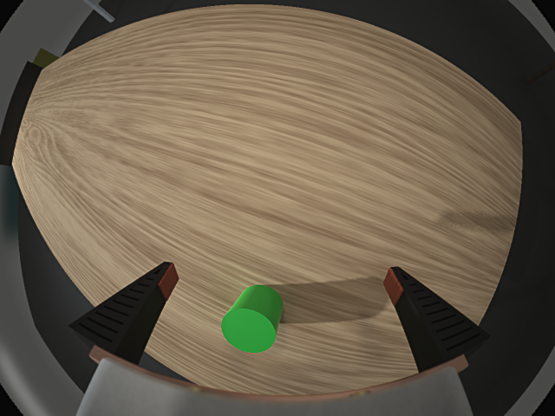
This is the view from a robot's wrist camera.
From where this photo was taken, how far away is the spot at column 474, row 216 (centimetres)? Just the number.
14.8
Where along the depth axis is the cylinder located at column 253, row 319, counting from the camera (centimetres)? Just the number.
13.1
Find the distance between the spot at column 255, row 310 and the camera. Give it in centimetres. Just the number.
13.1
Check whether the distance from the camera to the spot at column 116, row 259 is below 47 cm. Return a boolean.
True
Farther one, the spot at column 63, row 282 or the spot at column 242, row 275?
spot at column 63, row 282
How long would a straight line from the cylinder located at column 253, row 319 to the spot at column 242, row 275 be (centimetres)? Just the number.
5.6
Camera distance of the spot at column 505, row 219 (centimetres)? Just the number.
13.8
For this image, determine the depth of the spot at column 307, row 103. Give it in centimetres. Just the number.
17.2
